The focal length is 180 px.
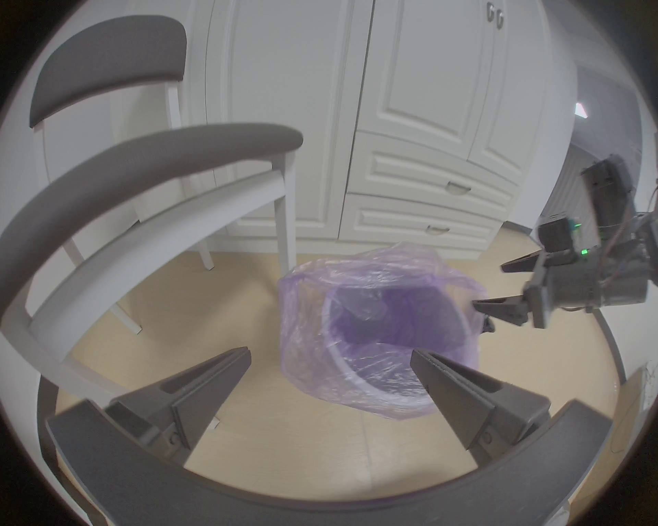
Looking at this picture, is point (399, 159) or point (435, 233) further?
point (435, 233)

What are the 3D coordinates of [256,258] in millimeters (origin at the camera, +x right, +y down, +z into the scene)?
(-271, -21, 645)

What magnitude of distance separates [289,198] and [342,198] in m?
0.31

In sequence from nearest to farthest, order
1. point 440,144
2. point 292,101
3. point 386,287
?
1. point 386,287
2. point 292,101
3. point 440,144

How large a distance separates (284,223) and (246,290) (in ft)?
1.13

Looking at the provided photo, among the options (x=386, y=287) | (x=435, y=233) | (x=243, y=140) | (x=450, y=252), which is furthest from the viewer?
(x=450, y=252)

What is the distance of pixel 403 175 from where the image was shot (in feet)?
1.60

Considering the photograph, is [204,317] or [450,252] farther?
[450,252]

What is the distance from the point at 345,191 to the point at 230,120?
387 mm

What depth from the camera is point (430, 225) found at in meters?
0.62

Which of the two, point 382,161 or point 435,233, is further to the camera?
point 435,233

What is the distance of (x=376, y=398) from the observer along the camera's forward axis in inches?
6.05

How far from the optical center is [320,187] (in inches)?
19.91

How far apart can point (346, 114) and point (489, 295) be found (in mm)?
893

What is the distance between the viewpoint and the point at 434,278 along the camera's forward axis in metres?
0.28

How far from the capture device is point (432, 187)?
1.682 ft

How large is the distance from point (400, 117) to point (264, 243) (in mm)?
600

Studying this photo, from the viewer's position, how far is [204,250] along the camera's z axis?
20.53 inches

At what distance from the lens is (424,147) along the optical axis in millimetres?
426

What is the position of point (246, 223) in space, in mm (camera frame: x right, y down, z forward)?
(-277, -137, 564)

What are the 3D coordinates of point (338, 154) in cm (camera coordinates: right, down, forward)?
(2.7, -30.2, 44.2)

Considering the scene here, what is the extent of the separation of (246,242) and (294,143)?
20.51 inches

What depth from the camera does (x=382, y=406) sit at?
0.495 feet
